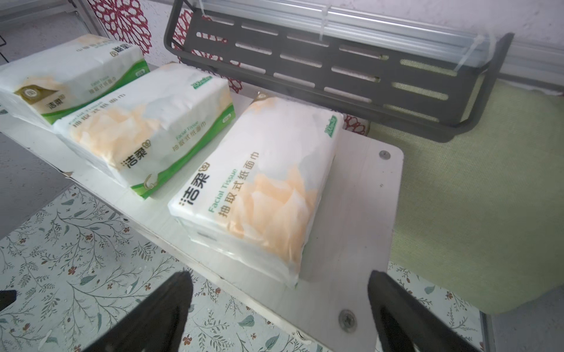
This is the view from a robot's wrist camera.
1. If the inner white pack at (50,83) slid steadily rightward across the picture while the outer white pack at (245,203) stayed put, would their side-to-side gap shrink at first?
yes
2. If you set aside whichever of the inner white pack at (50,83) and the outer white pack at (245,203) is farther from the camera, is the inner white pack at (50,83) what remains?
no
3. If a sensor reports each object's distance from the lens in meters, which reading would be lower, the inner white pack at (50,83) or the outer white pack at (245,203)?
the outer white pack
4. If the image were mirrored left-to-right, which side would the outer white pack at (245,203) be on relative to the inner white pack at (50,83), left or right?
left
